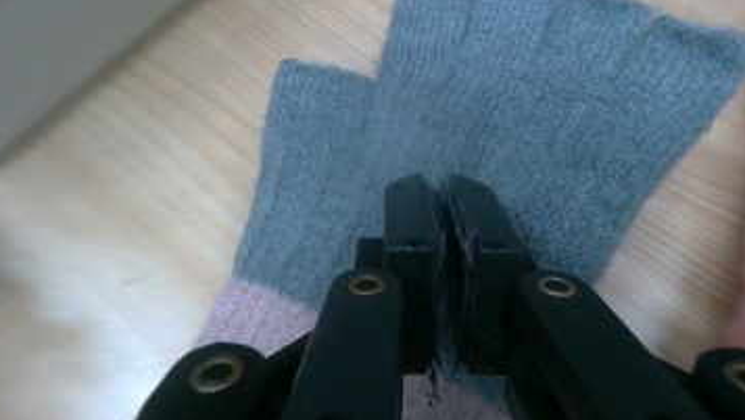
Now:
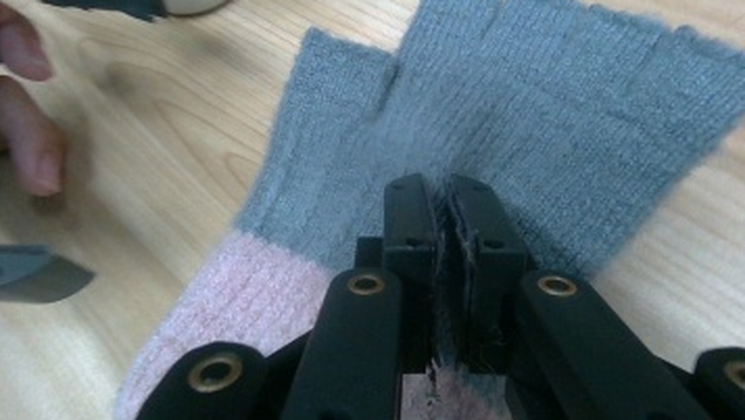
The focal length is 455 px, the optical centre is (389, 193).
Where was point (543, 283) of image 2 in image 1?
on the gripper
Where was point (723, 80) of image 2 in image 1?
moved
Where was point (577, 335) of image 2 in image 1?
on the gripper
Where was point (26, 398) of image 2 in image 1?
out of view
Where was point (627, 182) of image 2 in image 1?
moved
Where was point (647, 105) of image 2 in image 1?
moved
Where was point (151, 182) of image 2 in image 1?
out of view
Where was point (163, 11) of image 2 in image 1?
out of view
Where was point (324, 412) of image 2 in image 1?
on the gripper
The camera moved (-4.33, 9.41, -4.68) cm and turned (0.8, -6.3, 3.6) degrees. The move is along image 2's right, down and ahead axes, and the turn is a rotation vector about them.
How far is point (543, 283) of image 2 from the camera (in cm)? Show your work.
In image 1: it moves with the camera, so can't triangulate
Depth ~ 7.0 cm
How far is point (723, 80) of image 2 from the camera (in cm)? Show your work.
In image 1: it moved, so can't triangulate
Depth ~ 8.6 cm
